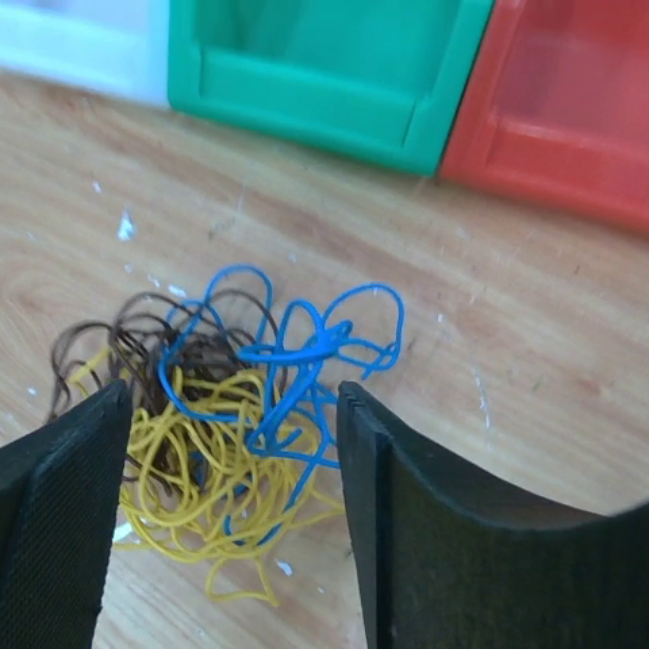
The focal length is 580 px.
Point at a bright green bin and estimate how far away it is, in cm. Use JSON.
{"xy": [300, 80], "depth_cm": 23.4}
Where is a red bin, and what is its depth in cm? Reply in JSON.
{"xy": [648, 118], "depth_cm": 25.8}
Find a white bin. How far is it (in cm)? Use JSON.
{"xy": [85, 43], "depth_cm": 25.8}
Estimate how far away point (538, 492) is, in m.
0.223
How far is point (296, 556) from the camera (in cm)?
22.7
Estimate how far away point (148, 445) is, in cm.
21.3
